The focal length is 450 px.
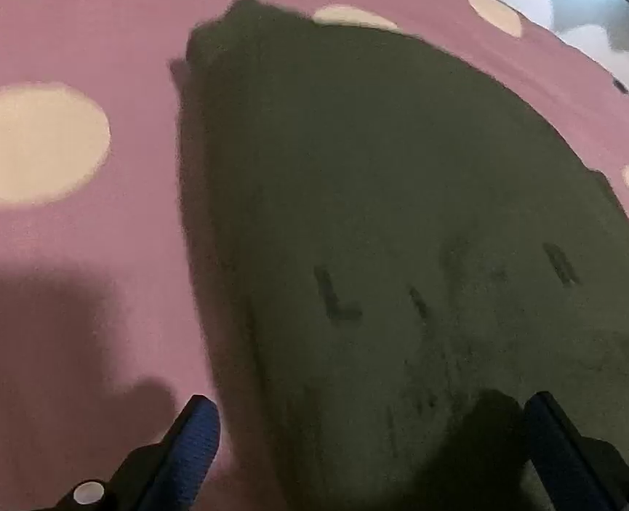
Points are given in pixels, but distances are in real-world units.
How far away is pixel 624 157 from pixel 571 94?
0.336 ft

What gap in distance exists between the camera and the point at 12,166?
0.177m

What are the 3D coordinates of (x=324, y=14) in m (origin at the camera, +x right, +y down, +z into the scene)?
(0.003, -0.210, 0.350)

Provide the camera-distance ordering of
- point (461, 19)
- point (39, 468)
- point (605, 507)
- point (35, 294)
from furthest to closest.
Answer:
point (461, 19)
point (35, 294)
point (39, 468)
point (605, 507)

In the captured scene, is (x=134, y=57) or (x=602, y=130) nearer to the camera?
(x=134, y=57)

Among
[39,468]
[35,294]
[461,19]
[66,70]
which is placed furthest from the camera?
[461,19]

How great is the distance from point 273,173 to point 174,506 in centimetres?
11.1

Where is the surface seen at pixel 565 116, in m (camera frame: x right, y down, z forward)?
(0.267, -0.157, 0.414)

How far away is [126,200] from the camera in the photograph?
18.5 centimetres

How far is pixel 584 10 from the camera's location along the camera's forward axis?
75.1cm

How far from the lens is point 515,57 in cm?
44.5

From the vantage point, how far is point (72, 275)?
158mm

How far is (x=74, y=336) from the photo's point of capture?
0.473 ft

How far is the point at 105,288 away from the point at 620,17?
115.1 cm

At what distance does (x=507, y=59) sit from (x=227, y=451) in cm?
47.4

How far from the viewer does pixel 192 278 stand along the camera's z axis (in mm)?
174

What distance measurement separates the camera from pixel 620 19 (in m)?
0.769

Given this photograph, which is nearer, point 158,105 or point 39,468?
point 39,468

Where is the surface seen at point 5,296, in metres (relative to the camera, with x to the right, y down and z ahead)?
(-0.120, 0.013, 0.141)

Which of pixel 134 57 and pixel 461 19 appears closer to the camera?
pixel 134 57

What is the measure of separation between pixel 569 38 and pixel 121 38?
0.967 metres

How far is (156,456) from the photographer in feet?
0.270

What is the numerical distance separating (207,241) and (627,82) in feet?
4.156
